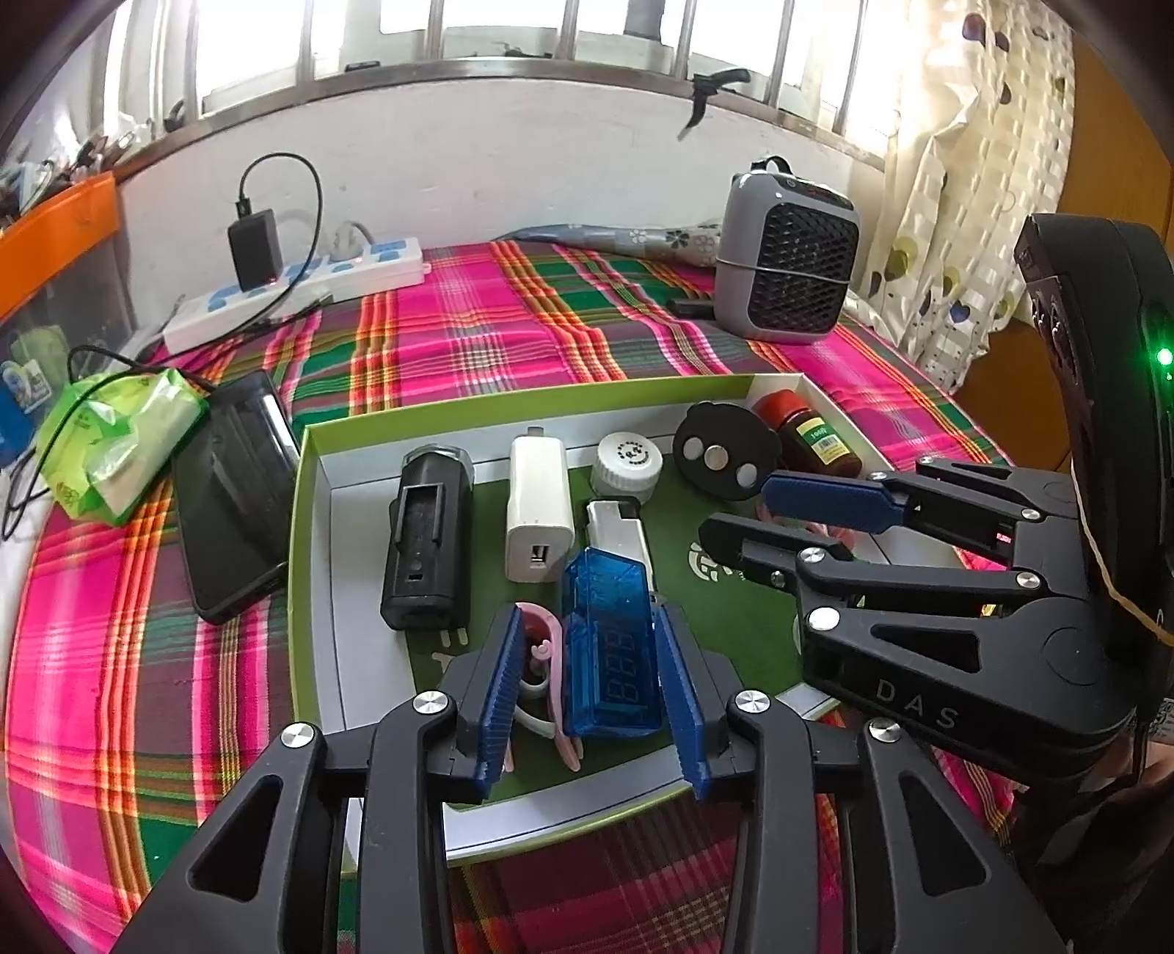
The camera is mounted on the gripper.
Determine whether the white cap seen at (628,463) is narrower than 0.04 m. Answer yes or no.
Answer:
yes
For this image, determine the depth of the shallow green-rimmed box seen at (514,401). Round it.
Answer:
around 17 cm
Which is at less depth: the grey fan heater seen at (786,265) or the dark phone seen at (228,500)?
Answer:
the dark phone
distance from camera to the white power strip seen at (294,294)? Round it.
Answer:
around 29 cm
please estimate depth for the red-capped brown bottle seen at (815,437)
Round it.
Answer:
around 19 cm
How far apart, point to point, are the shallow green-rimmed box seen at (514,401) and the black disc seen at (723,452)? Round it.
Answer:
around 9 cm
